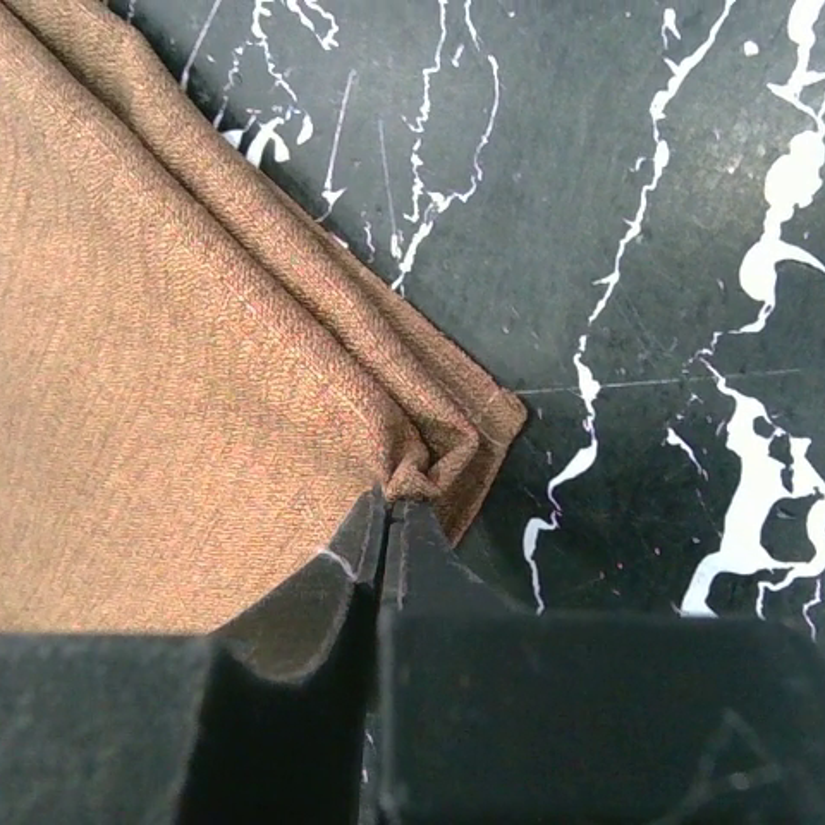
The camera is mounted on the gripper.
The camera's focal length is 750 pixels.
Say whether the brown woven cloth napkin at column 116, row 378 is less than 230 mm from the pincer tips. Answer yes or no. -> Yes
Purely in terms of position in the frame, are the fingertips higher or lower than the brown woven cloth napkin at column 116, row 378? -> Lower
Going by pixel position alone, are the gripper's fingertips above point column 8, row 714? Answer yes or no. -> Yes
